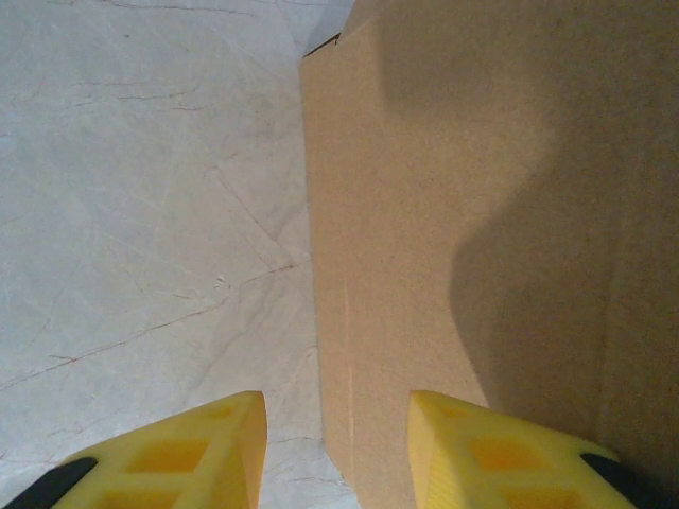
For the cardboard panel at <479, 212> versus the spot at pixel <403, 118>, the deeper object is the spot at pixel <403, 118>.
